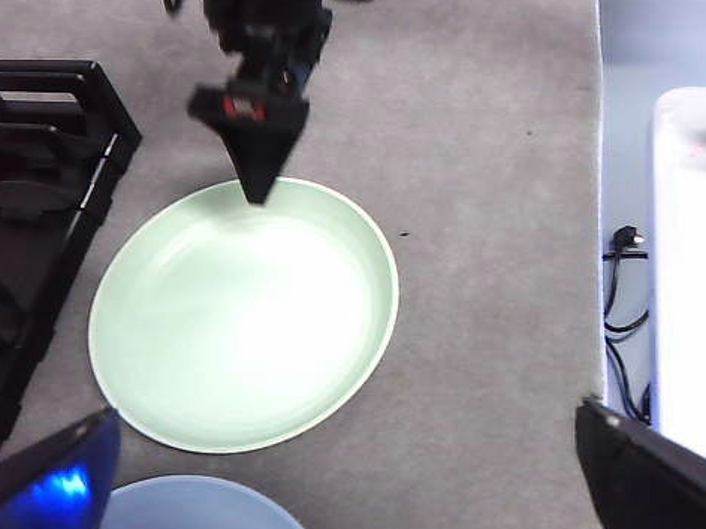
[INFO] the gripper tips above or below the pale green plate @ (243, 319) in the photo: below
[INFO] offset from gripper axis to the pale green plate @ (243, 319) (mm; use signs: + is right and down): [-72, 105]
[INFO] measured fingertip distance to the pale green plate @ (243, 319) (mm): 336
